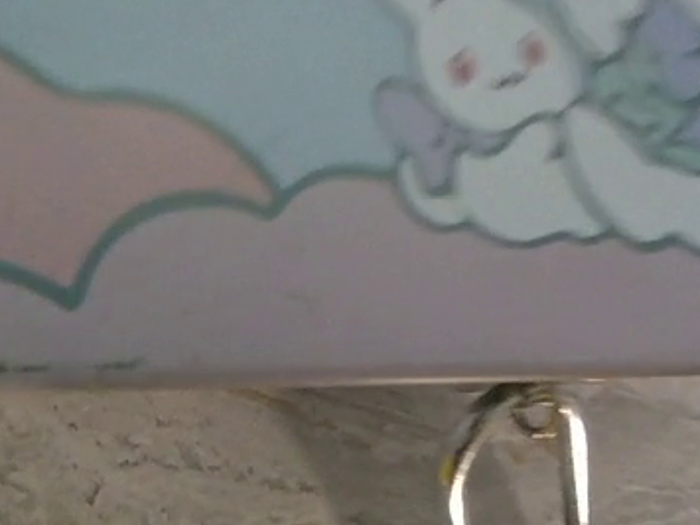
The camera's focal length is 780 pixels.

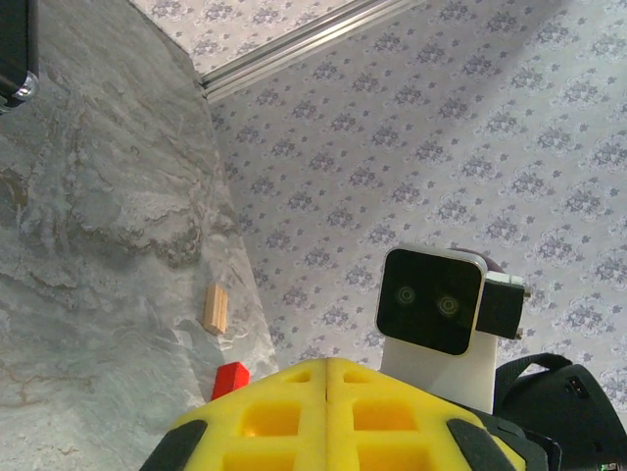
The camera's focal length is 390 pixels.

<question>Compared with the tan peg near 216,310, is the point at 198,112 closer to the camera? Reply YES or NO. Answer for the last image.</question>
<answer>NO</answer>
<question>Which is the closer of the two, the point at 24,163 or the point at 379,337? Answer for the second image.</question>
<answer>the point at 24,163</answer>
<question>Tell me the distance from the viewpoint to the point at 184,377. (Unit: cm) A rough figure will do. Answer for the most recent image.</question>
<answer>42cm</answer>
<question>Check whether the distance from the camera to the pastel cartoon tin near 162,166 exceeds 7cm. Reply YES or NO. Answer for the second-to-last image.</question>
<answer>NO</answer>
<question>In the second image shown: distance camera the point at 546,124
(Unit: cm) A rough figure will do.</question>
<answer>64cm</answer>
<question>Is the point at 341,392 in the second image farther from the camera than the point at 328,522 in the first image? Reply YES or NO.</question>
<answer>NO</answer>
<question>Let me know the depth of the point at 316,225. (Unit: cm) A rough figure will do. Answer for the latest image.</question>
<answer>74cm</answer>
